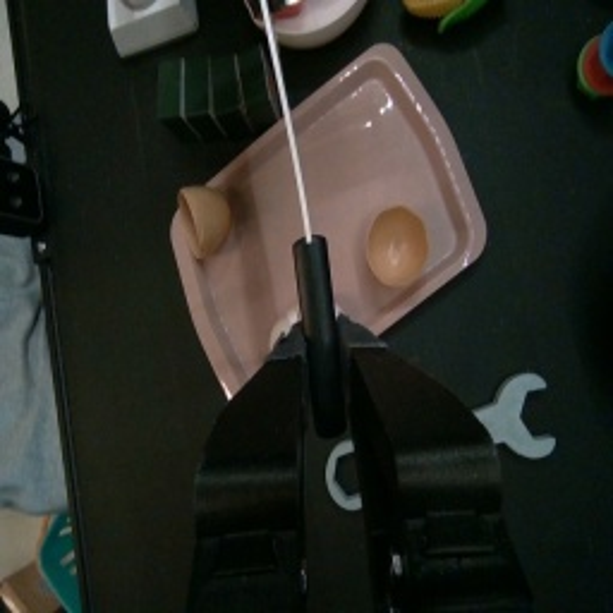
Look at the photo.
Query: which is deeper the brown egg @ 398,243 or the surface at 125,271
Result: Looks like the surface at 125,271.
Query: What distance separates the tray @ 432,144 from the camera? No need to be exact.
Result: Somewhere near 28 cm.
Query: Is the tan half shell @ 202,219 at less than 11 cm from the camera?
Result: nope
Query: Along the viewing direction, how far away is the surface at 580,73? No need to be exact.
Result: Approximately 26 cm.
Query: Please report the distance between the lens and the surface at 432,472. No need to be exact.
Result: It's roughly 7 cm from the lens.
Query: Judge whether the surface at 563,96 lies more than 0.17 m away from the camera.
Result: yep
